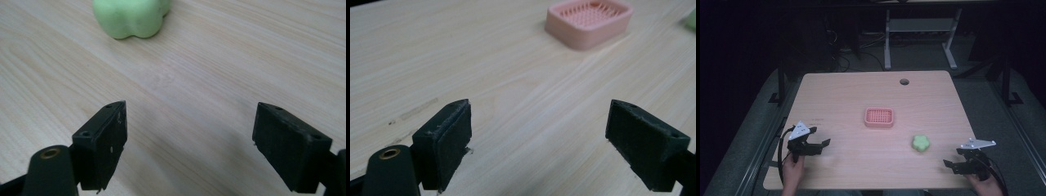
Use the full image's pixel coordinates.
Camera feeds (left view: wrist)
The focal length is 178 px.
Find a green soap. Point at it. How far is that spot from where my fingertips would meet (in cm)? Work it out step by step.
Where the fingertips would meet: at (186, 108), depth ≈ 11.2 cm
Green soap: at (132, 15), depth ≈ 12.6 cm
Ahead = object depth - fingertip depth = 12.6 - 11.2 = 1.4 cm
Right of the fingertips ≈ -3.8 cm
Down from the fingertips ≈ -6.5 cm
Straight-line distance = √(ahead² + right² + down²) = √(1.4² + (-3.8)² + (-6.5)²) = 7.7 cm
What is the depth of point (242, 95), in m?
0.124
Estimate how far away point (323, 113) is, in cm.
11.4
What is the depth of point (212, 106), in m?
0.124
